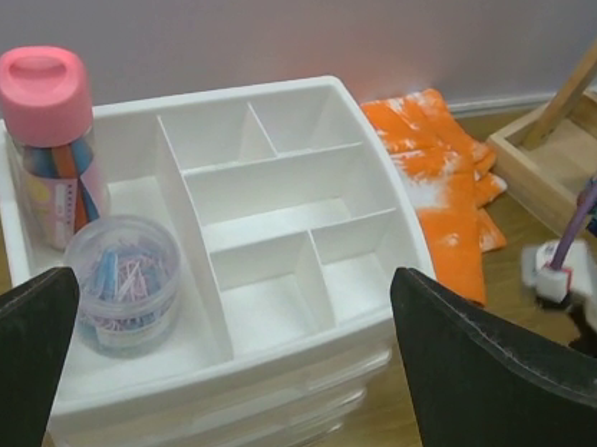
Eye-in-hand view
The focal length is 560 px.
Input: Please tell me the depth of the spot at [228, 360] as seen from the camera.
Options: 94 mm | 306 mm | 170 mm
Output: 306 mm
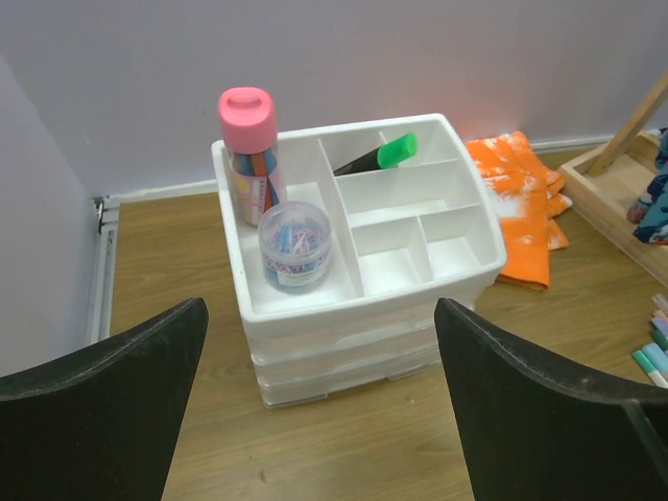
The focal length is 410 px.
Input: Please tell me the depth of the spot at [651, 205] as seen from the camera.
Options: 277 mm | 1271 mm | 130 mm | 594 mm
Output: 594 mm
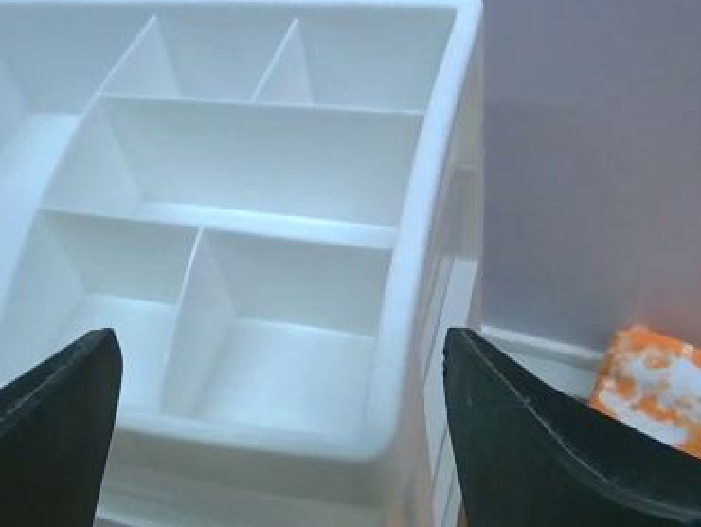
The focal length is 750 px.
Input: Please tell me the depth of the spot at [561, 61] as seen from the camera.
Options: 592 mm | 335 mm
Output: 335 mm
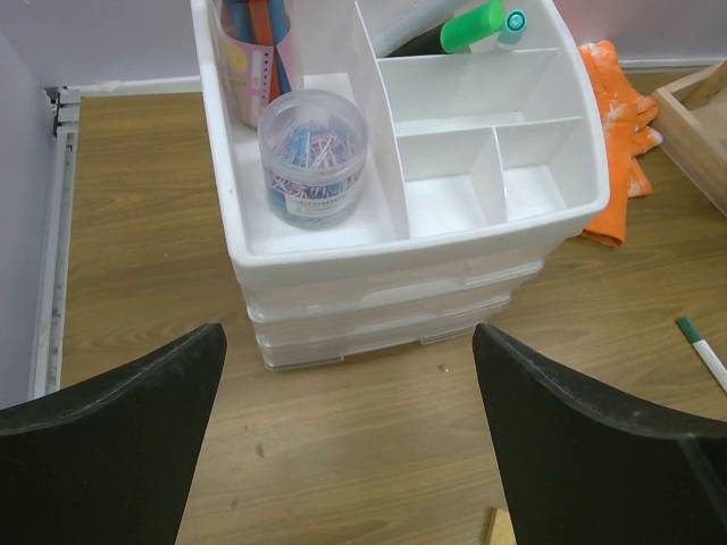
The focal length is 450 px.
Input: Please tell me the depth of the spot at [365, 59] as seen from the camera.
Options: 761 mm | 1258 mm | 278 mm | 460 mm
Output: 278 mm
